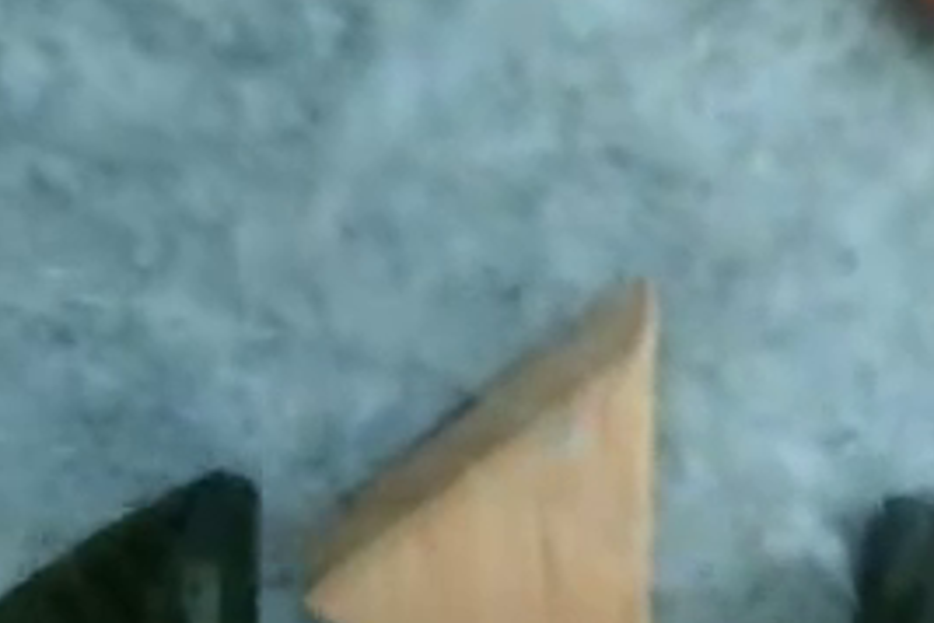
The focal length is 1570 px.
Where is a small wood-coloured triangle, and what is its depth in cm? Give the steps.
Position in the image: (522, 572)
Edges: (313, 546), (652, 551)
Size in the image = sqrt((652 - 313)**2 + (551 - 546)**2) = 339 px
Actual size ~ 2.5 cm
Depth = focal length * actual size / size in the image = 1570 * 2.5 / 339 = 11.6 cm
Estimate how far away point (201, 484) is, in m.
0.116
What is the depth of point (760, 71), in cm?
9.7
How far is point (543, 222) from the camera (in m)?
0.104
